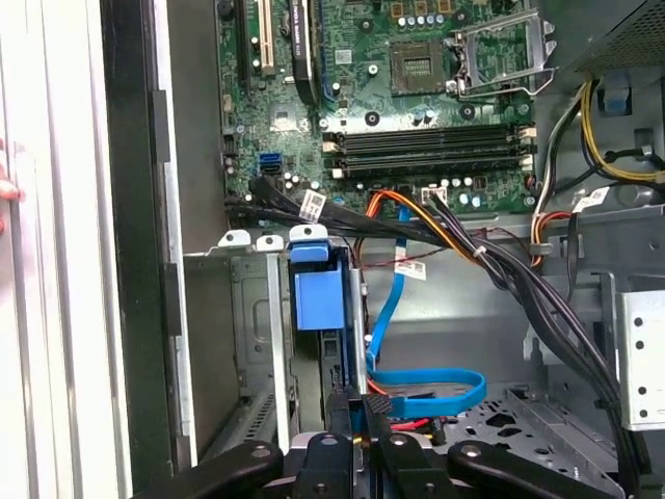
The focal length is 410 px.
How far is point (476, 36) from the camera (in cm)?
32.3
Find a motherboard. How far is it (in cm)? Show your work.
Location: (345, 106)
Edges: (222, 107), (531, 107)
Size in the image = 531 - 222 = 309 px
Physical size ≈ 24.5 cm
Depth = focal length × physical size / size in the image = 410 × 24.5 / 309 = 32.5 cm
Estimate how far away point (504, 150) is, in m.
0.317
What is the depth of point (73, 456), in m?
0.360
